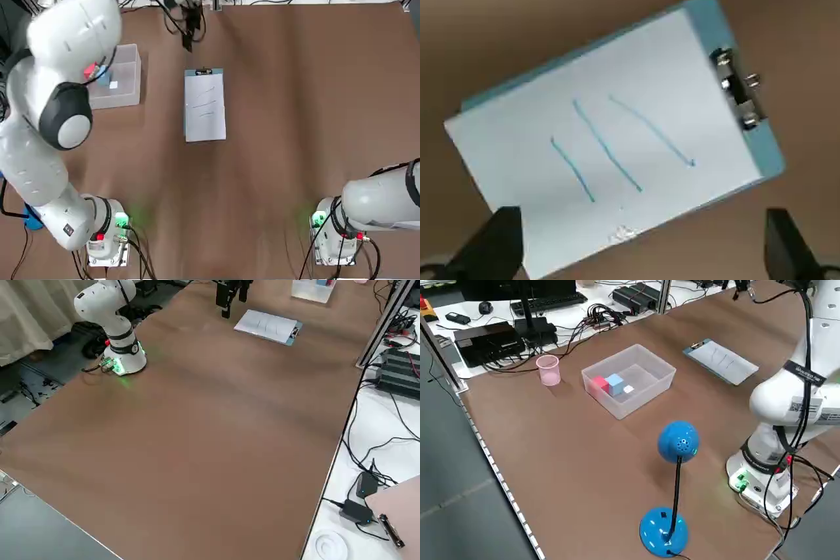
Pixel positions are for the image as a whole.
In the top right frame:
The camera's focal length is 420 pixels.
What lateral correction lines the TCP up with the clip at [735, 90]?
It comes to 3.1 in right.
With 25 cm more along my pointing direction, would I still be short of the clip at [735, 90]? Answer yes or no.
Yes.
